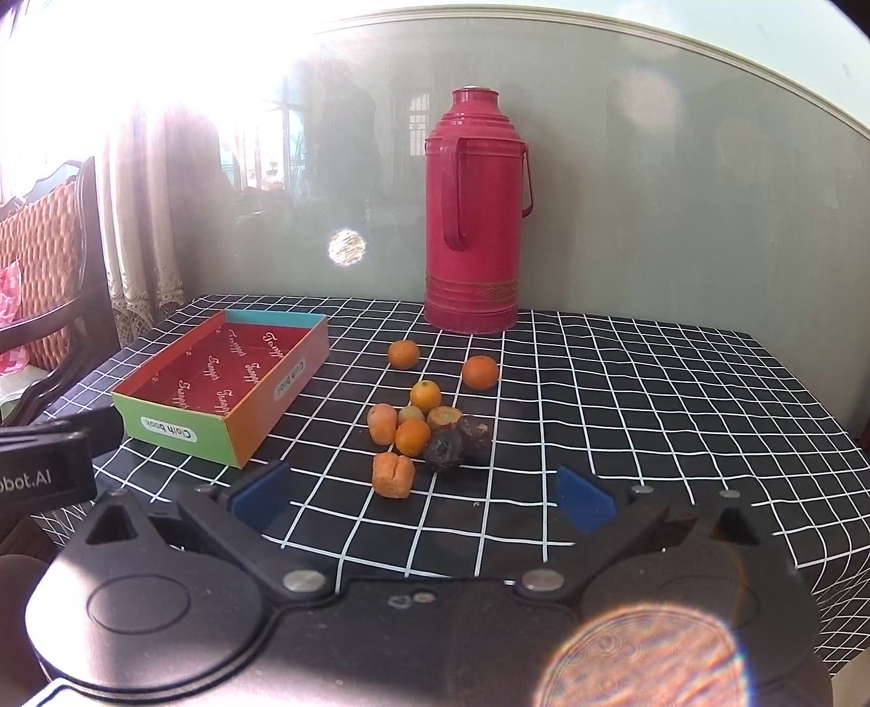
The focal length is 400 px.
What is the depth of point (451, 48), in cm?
52.0
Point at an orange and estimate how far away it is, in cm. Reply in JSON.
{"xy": [478, 371], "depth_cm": 43.9}
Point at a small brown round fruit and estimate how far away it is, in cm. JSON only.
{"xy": [442, 418], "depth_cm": 36.7}
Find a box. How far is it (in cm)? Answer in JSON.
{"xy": [216, 391], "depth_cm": 43.8}
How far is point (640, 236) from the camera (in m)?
0.602
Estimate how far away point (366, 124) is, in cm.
60.8
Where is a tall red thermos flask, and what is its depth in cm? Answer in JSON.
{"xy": [476, 153], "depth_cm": 46.8}
